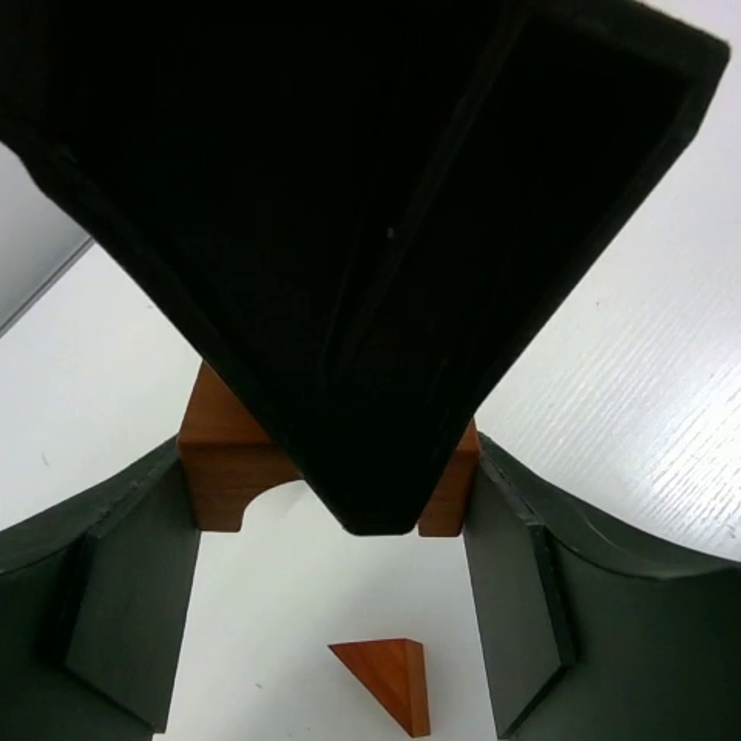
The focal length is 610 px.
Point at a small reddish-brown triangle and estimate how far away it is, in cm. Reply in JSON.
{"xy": [389, 667], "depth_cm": 28.3}
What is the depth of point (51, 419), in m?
0.51
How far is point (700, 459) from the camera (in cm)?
29.9
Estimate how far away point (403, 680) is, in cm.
27.8
